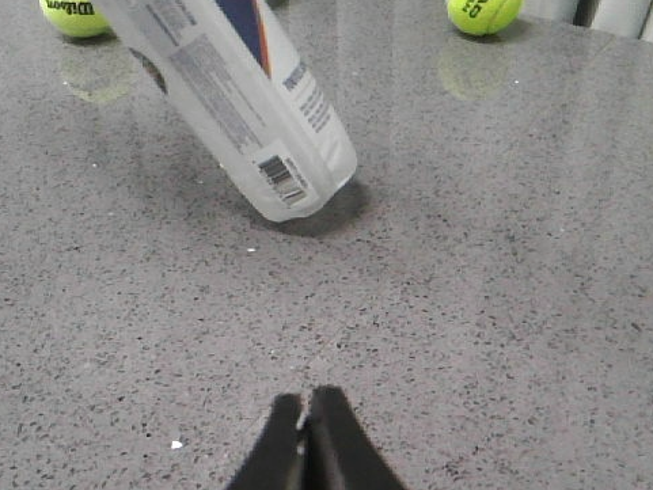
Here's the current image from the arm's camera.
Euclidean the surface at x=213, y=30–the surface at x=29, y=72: 31.0 centimeters
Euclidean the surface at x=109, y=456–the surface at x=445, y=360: 16.2 centimeters
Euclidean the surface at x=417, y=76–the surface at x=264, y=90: 25.1 centimeters
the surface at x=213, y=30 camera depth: 31.7 centimeters
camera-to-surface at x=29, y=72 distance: 55.5 centimeters
